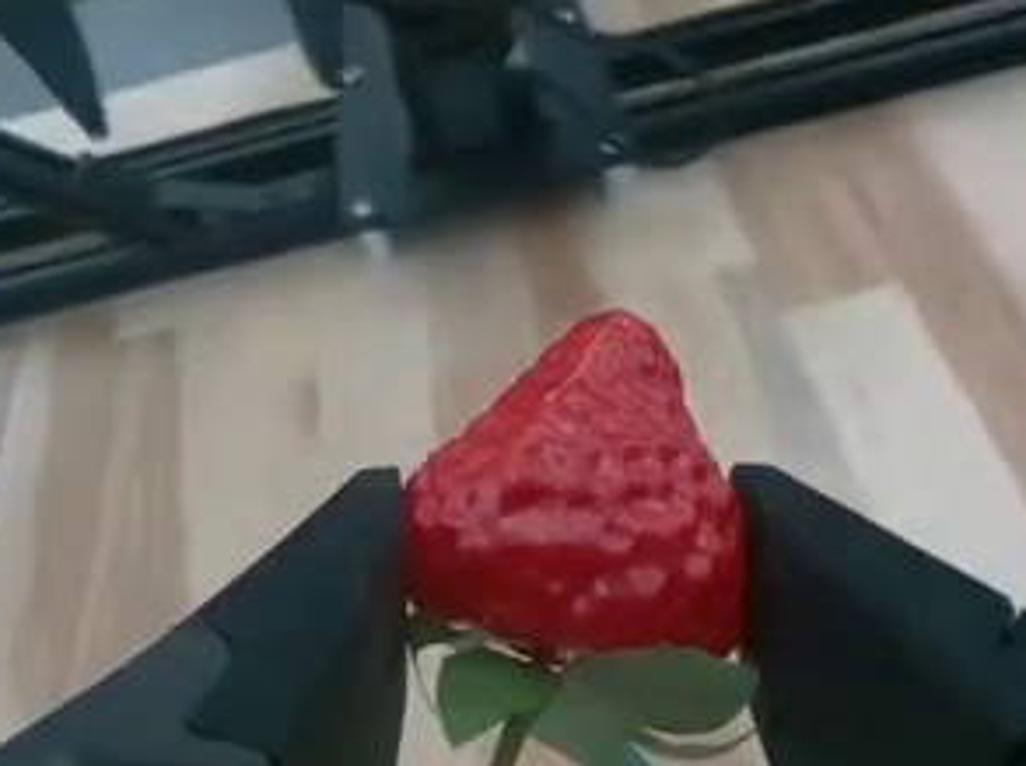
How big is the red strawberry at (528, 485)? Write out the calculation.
Physical span: about 2.7 cm
Edges: (409, 488), (728, 481)
Span in the image = sqrt((728 - 409)^2 + (488 - 481)^2) = 319 px
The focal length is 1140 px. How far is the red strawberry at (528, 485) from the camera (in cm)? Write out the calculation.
Distance from the camera = focal length * physical span / span in the image = 1140 * 2.7 / 319 = 9.6 cm
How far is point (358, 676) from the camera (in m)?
0.08
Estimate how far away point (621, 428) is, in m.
0.10
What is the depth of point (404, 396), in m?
0.43
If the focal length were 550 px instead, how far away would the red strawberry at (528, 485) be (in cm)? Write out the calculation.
Distance from the camera = focal length * physical span / span in the image = 550 * 2.7 / 319 = 4.7 cm
